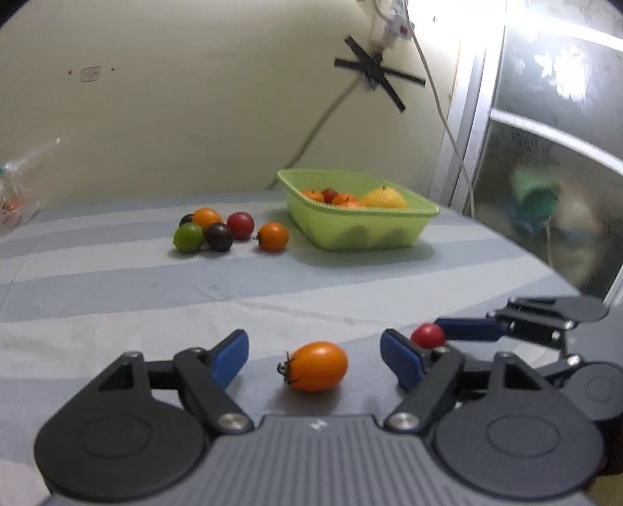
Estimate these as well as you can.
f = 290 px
<question>Which has the larger distance to the camera, the orange tomato at [316, 366] or the green basket at [358, 230]?</question>
<answer>green basket</answer>
<question>Tell me: the spot at [148, 384] or the spot at [244, 243], which is nearer the camera?</question>
<answer>spot at [148, 384]</answer>
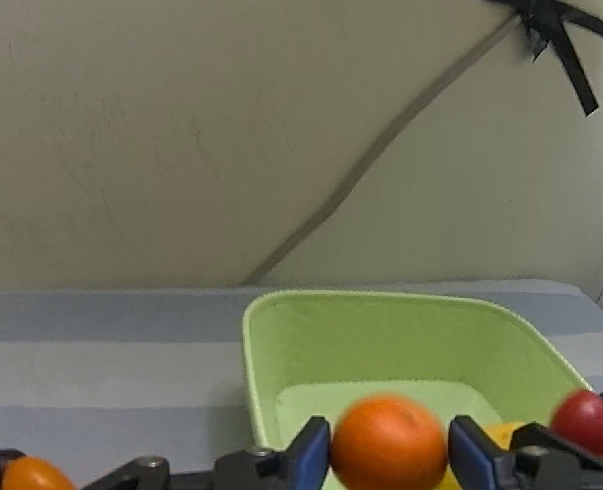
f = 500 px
<question>Which has the larger distance to the camera, the spot at [421, 480] or the green tub at [319, 321]?</question>
<answer>green tub at [319, 321]</answer>
<question>Tell me: the spot at [320, 434] or the striped cloth at [50, 361], which is nearer the camera?</question>
<answer>spot at [320, 434]</answer>
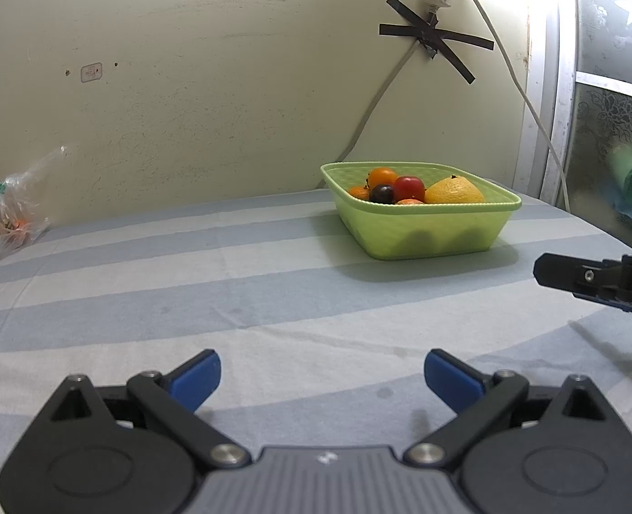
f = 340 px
<question>Which has the larger distance to the camera, the striped cloth at [229, 281] or the spot at [493, 53]?</question>
<answer>spot at [493, 53]</answer>
<question>Tell me: the green basket at [423, 231] or the wall at [206, 100], which is nearer the camera?</question>
<answer>green basket</answer>
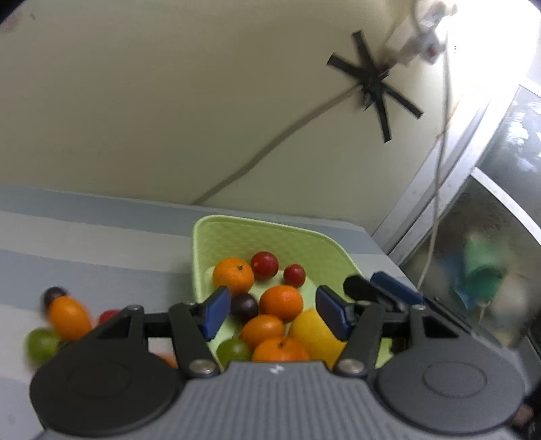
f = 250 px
<question>Which has the larger distance to the camera, the spot at [89, 199] or the dark plum at [244, 306]?</question>
<answer>spot at [89, 199]</answer>
<question>Tell me: the light green basket at [237, 234] or the yellow lemon at [313, 333], which is nearer the camera?</question>
<answer>yellow lemon</answer>
